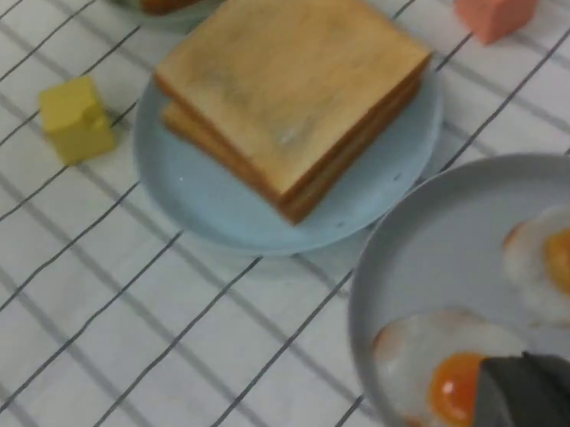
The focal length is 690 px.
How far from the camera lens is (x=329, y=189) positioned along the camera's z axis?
41.6 cm

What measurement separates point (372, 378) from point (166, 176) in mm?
178

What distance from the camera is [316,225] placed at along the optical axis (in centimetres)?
40.4

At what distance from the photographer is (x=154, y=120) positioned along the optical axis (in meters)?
0.444

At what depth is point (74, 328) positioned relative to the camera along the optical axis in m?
0.385

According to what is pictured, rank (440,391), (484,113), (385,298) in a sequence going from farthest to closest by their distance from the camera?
(484,113) > (385,298) > (440,391)

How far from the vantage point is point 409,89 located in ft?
1.378

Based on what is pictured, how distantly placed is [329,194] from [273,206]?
3.6 cm

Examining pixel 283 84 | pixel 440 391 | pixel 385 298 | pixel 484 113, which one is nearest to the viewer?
pixel 440 391

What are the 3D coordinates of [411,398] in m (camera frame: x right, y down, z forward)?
(0.062, 0.091, 0.344)

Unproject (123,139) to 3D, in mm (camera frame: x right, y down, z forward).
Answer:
(-105, -48, 452)

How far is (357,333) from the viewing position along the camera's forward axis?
354 millimetres

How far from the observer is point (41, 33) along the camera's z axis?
0.507 m

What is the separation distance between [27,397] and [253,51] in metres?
0.233

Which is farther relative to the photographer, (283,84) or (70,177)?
(70,177)

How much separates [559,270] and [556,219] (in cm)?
3.2

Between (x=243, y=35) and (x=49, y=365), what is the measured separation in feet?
0.721

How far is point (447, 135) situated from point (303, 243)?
0.112 metres

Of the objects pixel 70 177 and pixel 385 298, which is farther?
pixel 70 177

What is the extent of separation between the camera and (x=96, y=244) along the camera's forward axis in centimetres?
41.2

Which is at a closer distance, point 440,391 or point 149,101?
point 440,391

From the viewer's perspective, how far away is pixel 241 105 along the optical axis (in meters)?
0.399

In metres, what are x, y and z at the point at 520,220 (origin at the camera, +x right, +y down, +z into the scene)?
(0.128, 0.004, 0.387)
